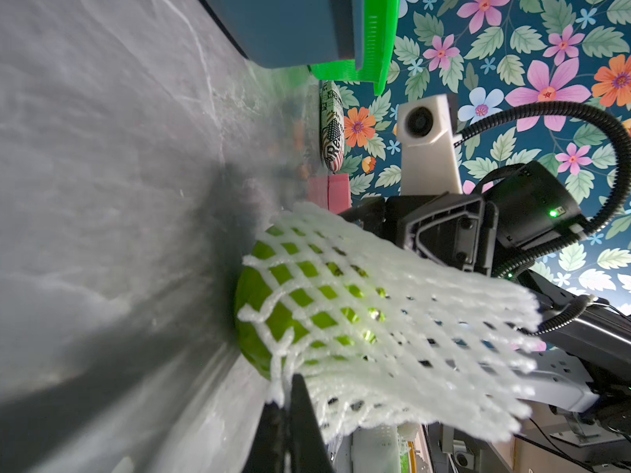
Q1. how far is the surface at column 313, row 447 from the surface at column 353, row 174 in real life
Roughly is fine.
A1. 70 cm.

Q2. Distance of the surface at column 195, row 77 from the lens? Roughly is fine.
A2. 10 cm.

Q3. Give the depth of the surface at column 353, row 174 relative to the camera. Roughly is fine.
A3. 73 cm.

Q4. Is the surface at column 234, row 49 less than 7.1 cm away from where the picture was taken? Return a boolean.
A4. False

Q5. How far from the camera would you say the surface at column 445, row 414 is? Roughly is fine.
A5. 11 cm.

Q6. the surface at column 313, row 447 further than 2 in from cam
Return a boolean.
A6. True

